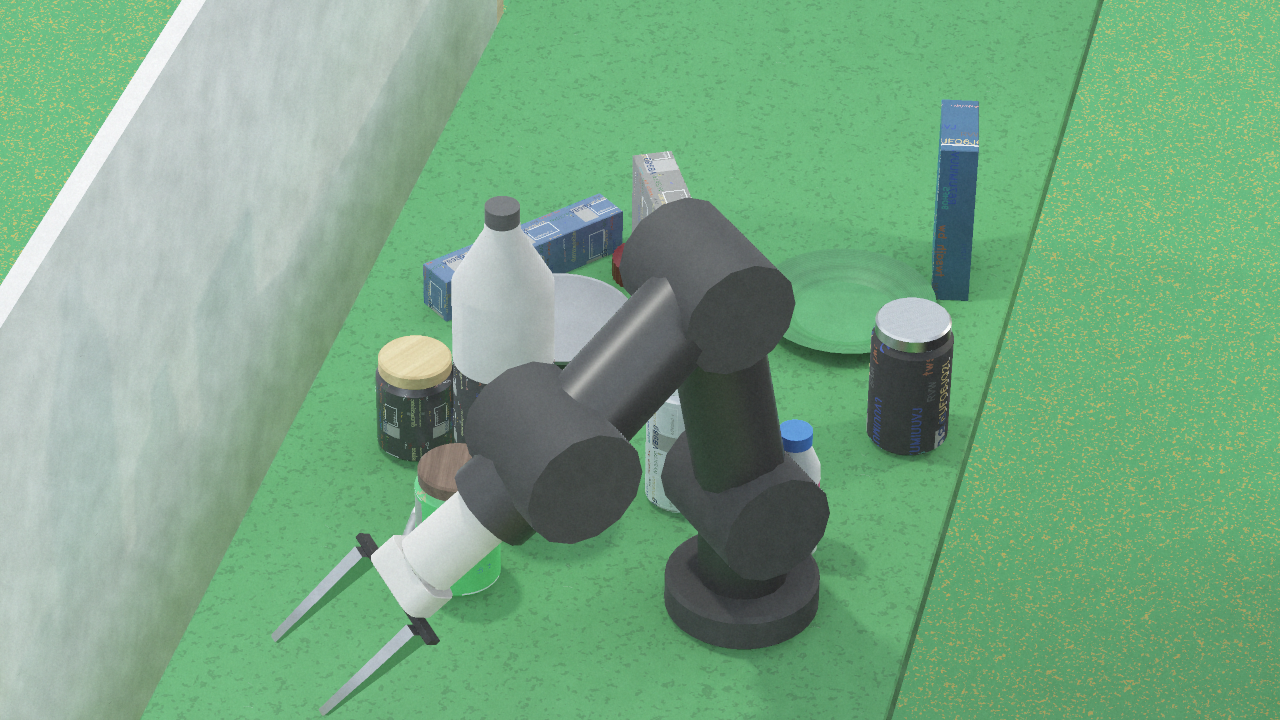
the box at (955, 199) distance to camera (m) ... 3.89
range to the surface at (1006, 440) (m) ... 5.05
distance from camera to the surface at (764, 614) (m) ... 3.53
